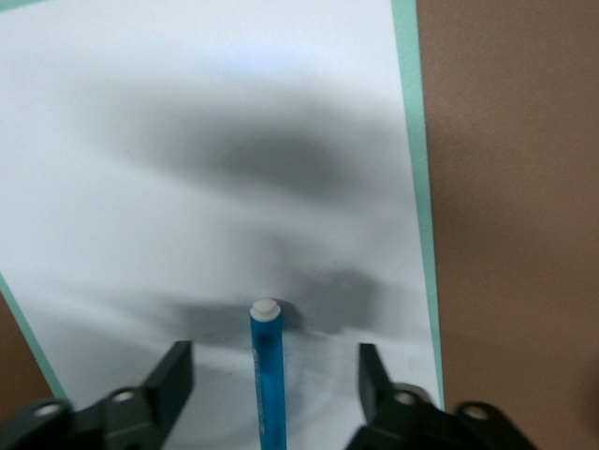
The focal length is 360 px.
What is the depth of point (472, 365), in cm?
20.3
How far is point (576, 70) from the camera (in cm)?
15.5
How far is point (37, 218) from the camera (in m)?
0.174
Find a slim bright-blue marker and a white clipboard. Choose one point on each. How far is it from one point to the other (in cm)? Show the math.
Slim bright-blue marker: pixel (267, 375), depth: about 18.7 cm
White clipboard: pixel (234, 169), depth: about 16.6 cm
Gap across the image: about 10.4 cm
Depth gap = 18.7 - 16.6 = 2.1 cm
Distance = sqrt(gap across the image^2 + depth gap^2) = sqrt(10.4^2 + 2.1^2) = 10.6 cm
